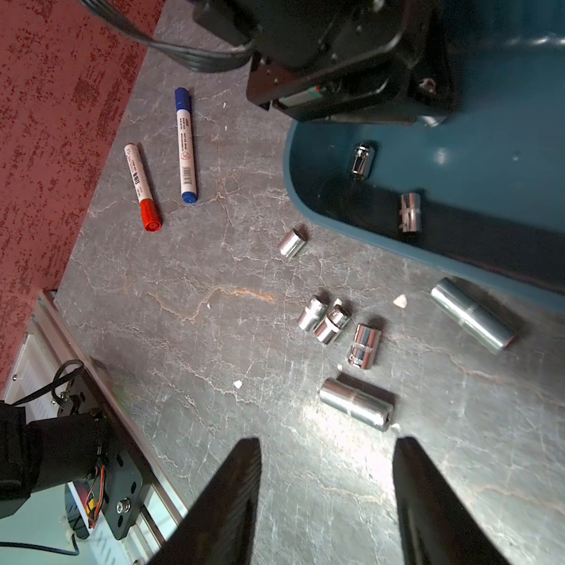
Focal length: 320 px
Q: If a wipe transition reveals the image starting from the left edge, is the gripper revealed before or after the red marker located at (142, 185)?
A: after
Q: Hand placement for shoving the red marker located at (142, 185) away from the gripper: right or left side of it, from the camera's view?
A: right
Q: Suppose the blue marker located at (185, 146) was the goal and the gripper had been traveling to the left as the camera sees it. Has it stopped short or overshot?
A: stopped short
